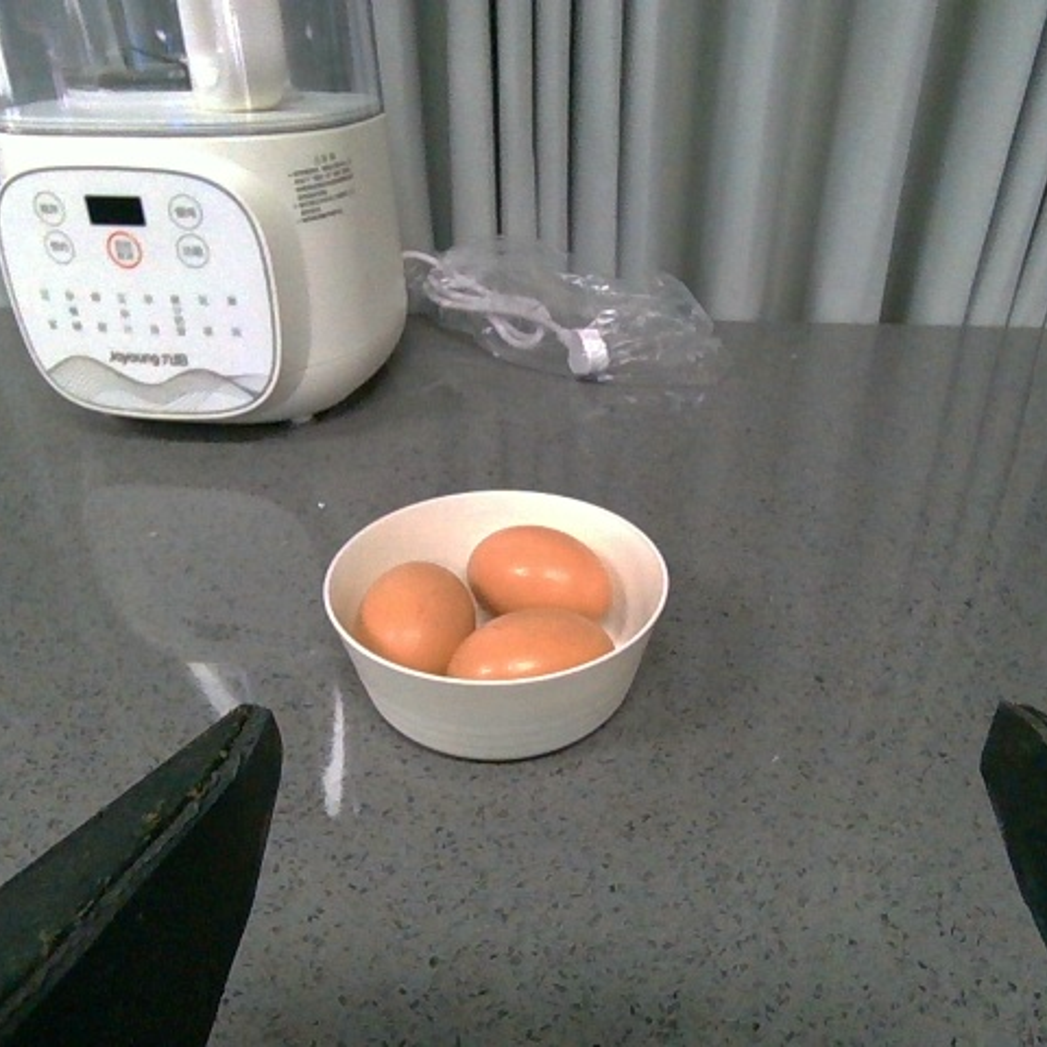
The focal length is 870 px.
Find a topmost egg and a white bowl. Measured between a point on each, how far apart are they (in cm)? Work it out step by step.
Topmost egg: pixel (531, 566), depth ≈ 32.7 cm
White bowl: pixel (459, 718), depth ≈ 26.9 cm
Gap across the image ≈ 5.0 cm
Depth gap = 32.7 - 26.9 = 5.8 cm
Distance = √(gap across the image² + depth gap²) = √(5.0² + 5.8²) = 7.7 cm
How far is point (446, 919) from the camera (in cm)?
23.9
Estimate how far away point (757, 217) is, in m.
0.686
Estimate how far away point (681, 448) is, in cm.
51.0
